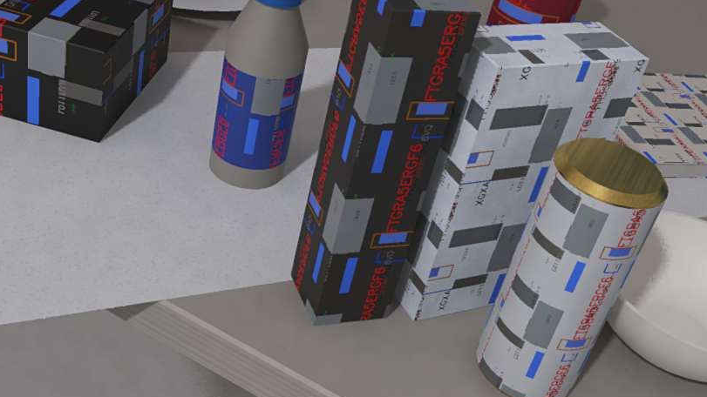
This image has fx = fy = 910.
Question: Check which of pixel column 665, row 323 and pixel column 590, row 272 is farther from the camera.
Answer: Pixel column 665, row 323

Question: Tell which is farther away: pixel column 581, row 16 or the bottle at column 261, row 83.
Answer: Pixel column 581, row 16

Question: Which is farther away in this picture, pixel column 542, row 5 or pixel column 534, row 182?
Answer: Pixel column 542, row 5

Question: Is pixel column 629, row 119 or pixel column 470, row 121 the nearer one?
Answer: Pixel column 470, row 121

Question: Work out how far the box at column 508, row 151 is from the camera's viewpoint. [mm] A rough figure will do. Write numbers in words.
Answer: Four hundred fifty-two millimetres

